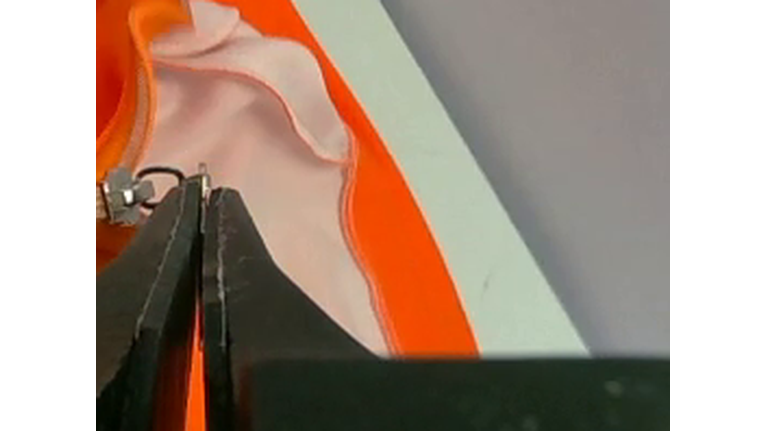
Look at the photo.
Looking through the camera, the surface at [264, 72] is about 42.3cm away.
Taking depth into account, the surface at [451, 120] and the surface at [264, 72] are 22.6cm apart.
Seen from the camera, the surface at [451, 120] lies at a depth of 62.2cm.
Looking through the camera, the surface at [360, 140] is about 49.8cm away.
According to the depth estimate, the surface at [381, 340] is 47.7cm from the camera.
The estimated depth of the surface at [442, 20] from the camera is 60.9cm.
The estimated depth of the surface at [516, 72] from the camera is 59.2cm.
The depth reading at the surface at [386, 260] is 49.6cm.
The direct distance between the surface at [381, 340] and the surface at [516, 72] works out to 22.0cm.
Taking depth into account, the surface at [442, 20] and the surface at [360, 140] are 15.6cm apart.
